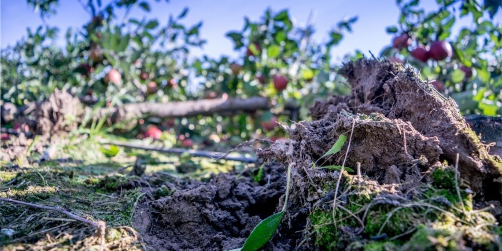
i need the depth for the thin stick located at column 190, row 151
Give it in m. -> 1.53 m
